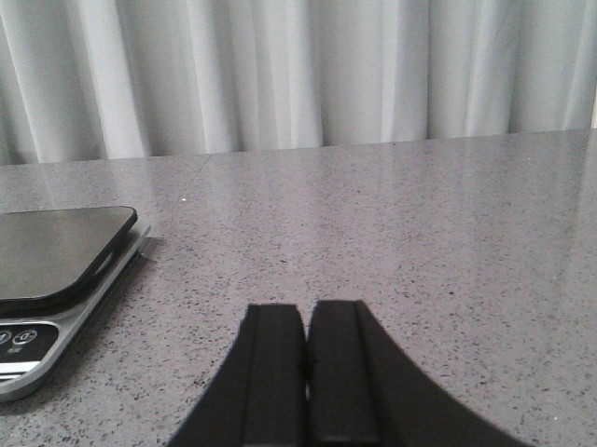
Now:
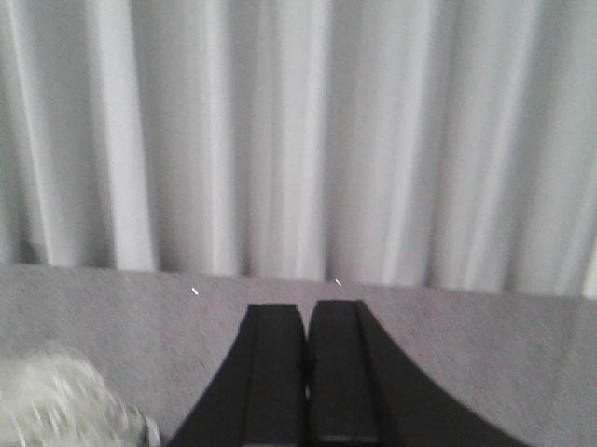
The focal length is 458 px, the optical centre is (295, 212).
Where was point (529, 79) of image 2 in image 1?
out of view
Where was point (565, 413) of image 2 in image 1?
[582, 191]
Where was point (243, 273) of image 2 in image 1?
[238, 148]
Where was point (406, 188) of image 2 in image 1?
[394, 28]
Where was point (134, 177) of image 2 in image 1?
[111, 53]
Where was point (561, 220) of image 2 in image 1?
[559, 45]
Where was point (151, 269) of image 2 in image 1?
[143, 155]
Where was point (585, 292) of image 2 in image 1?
[593, 123]
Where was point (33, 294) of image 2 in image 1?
[23, 181]
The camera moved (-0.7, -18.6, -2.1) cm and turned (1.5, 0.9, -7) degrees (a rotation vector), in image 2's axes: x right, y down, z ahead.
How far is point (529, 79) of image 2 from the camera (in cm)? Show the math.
Same point in image 1: out of view, so can't triangulate
Estimated depth ≈ 61.2 cm
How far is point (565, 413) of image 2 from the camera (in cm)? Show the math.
Same point in image 1: (582, 191)
Lens distortion: small
Corrected for the turn = (582, 191) rotated by (-1.5, -0.9, 7) degrees = (572, 237)
Shift in y = 237 - 413 = -176 px
Pixels from centre = 237 - 212 = 25 px
Depth = (focal length × move down - pixels from centre × move ahead) / shift = (458 × (-18.6) - 25 × (-2.1)) / (-176) = (-8518.8 - (-52.5)) / (-176) = -8466.3 / (-176) = 48.1 cm
